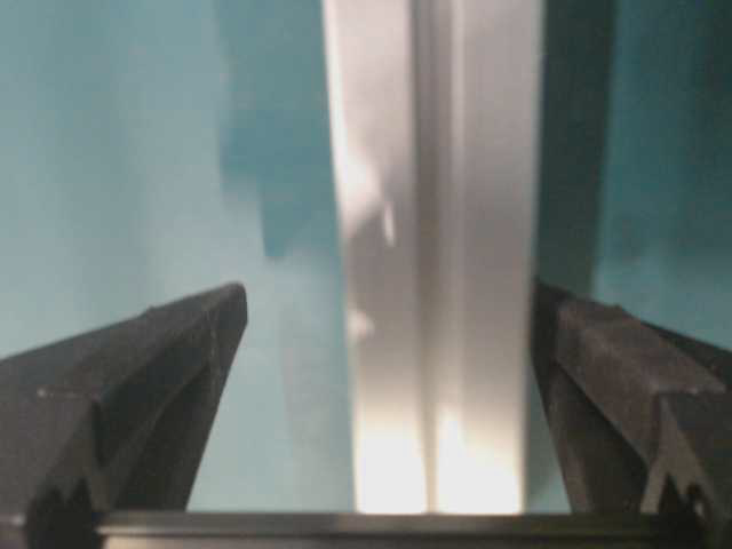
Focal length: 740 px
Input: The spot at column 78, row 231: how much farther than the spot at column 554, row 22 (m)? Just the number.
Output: 0.028
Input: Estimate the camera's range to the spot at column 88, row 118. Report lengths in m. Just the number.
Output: 0.169
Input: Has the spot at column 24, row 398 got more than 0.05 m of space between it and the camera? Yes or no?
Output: yes
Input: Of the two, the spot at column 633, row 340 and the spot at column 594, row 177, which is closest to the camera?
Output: spot at column 633, row 340
